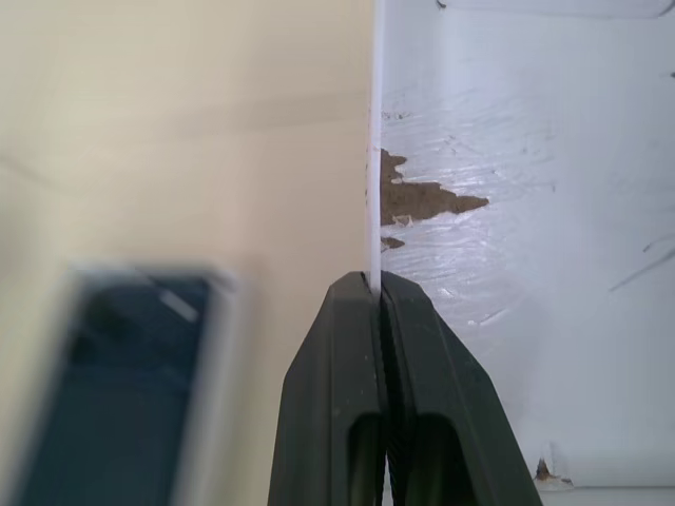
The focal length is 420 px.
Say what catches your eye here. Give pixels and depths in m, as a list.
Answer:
- lid (527, 211): 0.130 m

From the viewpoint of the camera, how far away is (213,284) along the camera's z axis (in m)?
0.183

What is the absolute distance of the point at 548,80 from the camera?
149 millimetres

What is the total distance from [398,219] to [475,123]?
0.048 metres

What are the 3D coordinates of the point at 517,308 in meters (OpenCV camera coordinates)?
(0.054, 0.016, 0.121)

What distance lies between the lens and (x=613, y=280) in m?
0.125

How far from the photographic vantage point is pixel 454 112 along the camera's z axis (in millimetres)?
144

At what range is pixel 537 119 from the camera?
143 millimetres

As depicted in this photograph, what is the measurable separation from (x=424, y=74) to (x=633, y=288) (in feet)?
0.319

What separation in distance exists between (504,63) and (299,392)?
0.141 meters

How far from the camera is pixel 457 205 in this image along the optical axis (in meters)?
0.129

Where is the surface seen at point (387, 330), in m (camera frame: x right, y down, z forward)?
(0.010, 0.013, 0.072)

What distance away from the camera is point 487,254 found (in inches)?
4.88

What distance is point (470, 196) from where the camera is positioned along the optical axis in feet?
0.427

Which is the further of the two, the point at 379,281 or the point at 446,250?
the point at 446,250

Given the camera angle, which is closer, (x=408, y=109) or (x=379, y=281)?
(x=379, y=281)

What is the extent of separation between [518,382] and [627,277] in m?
0.048
